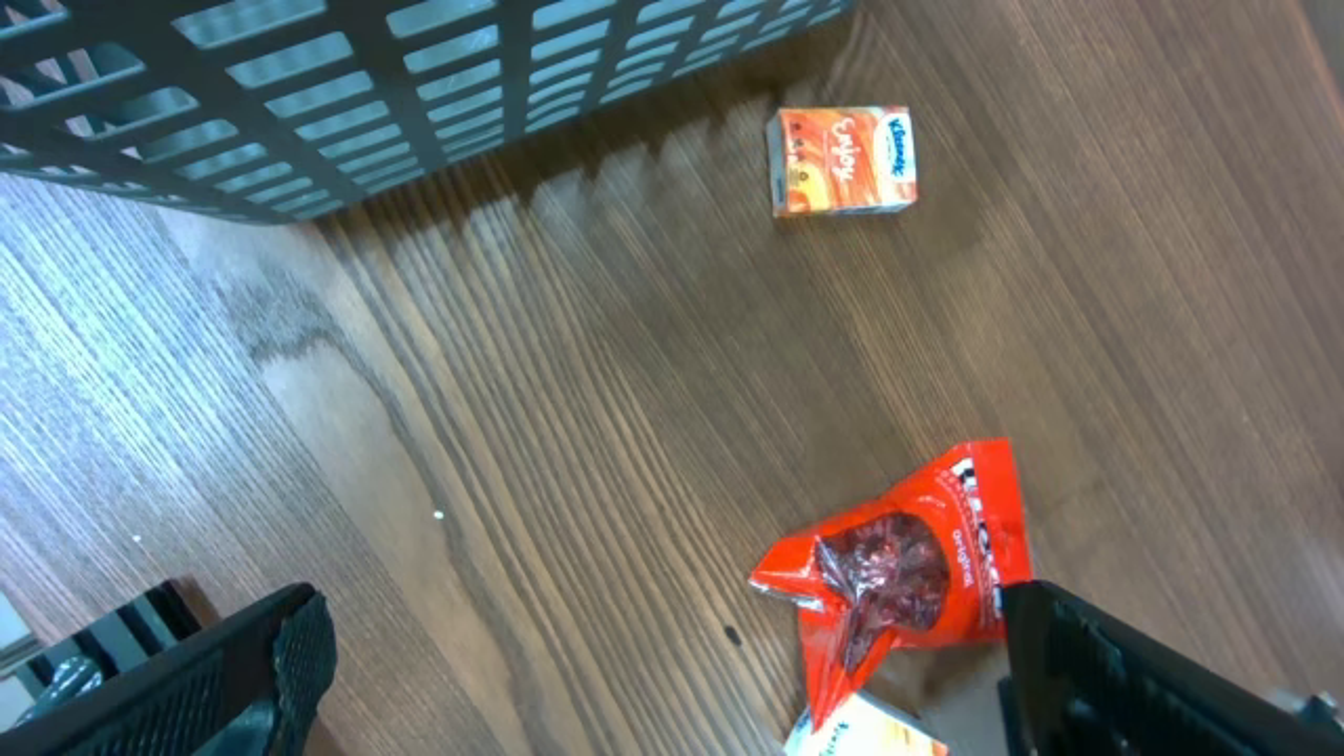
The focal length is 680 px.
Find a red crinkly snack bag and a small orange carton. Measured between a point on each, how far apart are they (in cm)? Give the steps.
Red crinkly snack bag: at (893, 576), depth ≈ 33.7 cm
Small orange carton: at (843, 148), depth ≈ 35.1 cm
Offset in the image plane ≈ 21.8 cm
Depth offset = 35.1 - 33.7 = 1.4 cm
Straight-line distance = √(offset in the image plane² + depth offset²) = √(21.8² + 1.4²) = 21.8 cm
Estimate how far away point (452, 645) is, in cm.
34.2
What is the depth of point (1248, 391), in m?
0.43
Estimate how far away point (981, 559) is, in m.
0.36
